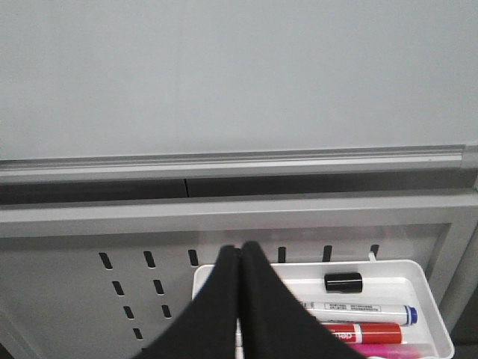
How long does the loose black cap measure from end to end, in millimeters? 33
The loose black cap width, in millimeters? 18
Quick one: depth of the loose black cap, in millimeters? 328
Estimate the distance that separates the white tray located at (419,278) and the loose black cap located at (343,281). Give it in millimeters. 63
